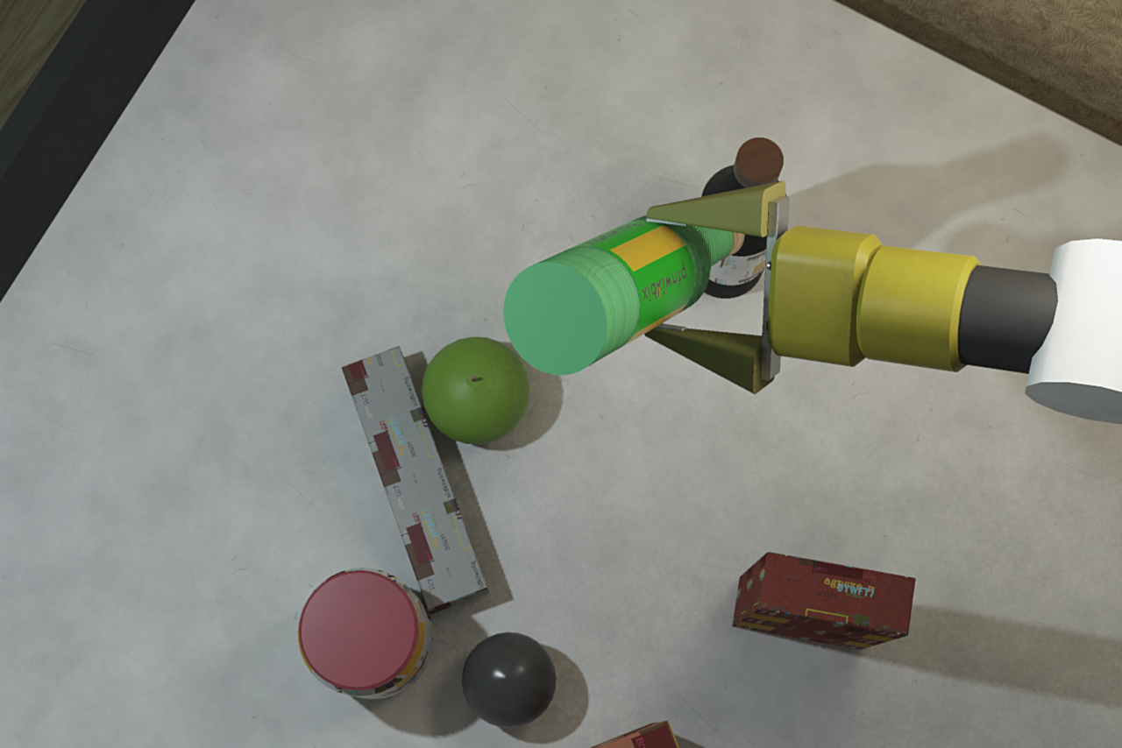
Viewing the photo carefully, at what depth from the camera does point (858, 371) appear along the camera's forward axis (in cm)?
127.7

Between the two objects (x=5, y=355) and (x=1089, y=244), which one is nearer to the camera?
(x=1089, y=244)

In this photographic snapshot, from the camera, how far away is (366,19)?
1.34 metres

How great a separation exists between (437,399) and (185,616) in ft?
0.81

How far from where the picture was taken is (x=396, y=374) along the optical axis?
1.24 meters

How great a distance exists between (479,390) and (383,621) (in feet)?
0.59

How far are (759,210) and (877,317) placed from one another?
0.09m

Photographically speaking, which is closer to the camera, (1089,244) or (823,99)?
(1089,244)

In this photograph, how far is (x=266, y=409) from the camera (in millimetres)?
1270

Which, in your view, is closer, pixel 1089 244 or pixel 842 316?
pixel 1089 244

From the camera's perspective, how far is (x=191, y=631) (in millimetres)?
1235

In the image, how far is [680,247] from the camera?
37.36 inches

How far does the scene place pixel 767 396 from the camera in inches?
50.10

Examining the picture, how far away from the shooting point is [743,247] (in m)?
1.15

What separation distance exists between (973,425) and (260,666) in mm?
555

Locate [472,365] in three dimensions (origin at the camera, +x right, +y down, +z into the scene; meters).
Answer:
(-0.063, -0.006, 1.204)

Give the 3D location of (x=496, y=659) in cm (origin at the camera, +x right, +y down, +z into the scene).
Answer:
(-4.4, 19.7, 116.9)

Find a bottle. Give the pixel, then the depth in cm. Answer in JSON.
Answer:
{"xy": [609, 291], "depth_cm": 86.7}
